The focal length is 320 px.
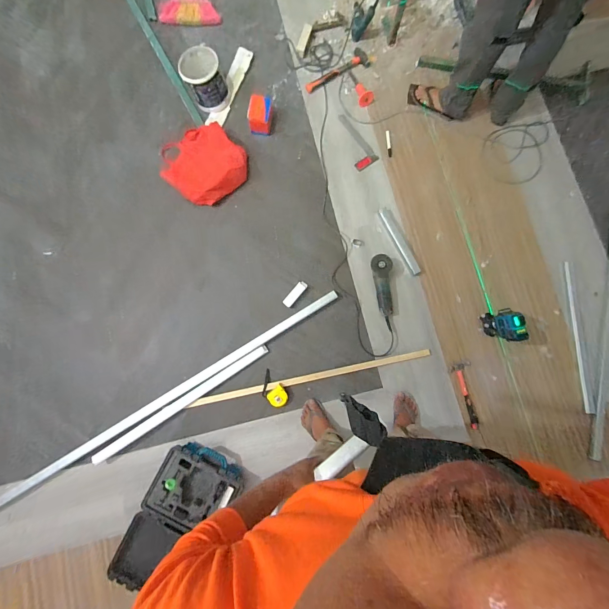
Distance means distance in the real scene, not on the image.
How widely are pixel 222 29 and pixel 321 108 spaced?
65.7 cm

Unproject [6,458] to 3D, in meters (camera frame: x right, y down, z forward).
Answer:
(-1.253, 0.647, 1.334)

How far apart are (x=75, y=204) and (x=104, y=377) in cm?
81.9

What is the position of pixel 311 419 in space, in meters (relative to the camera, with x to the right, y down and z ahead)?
(0.031, 0.481, 1.325)

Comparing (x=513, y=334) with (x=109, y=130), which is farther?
(x=109, y=130)

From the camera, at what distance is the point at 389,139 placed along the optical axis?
152.3 cm

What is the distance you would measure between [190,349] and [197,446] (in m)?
0.41

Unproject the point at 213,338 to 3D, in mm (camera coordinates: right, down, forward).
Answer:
(-412, 154, 1434)

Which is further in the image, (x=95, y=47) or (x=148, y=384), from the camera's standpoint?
(x=95, y=47)

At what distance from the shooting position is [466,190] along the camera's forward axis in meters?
1.54

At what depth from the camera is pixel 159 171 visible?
57.18 inches

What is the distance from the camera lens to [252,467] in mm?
1304

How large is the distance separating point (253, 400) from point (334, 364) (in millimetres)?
385

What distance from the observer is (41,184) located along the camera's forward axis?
1.47 meters

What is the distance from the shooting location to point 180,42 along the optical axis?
1.56 metres

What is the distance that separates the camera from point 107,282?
142.7 centimetres

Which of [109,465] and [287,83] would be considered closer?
[109,465]

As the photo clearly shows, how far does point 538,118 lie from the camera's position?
4.918 feet

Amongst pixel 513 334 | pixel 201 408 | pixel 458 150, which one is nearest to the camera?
pixel 513 334

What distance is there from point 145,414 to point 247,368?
0.46 meters

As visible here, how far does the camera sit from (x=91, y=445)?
1.31 metres

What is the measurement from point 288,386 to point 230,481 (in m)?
0.43

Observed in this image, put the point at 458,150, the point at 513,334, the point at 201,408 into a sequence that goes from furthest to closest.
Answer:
the point at 458,150
the point at 201,408
the point at 513,334
